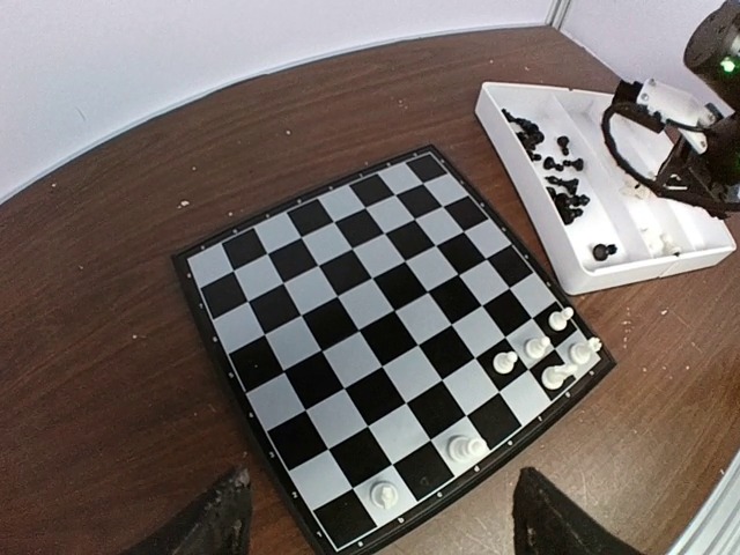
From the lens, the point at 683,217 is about 40 centimeters away.
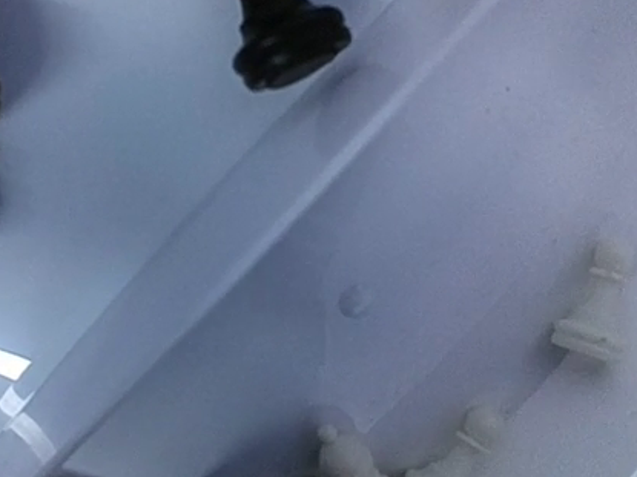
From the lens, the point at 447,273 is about 9 centimeters away.
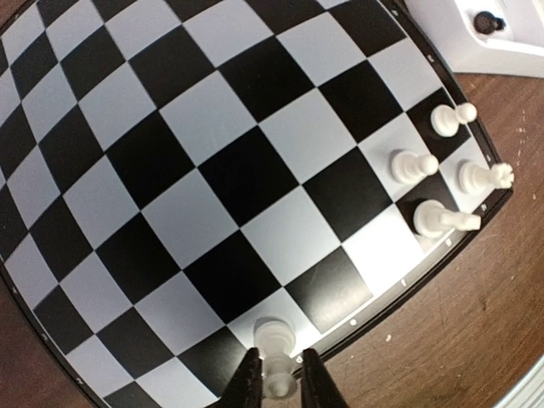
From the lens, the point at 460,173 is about 13 centimeters away.
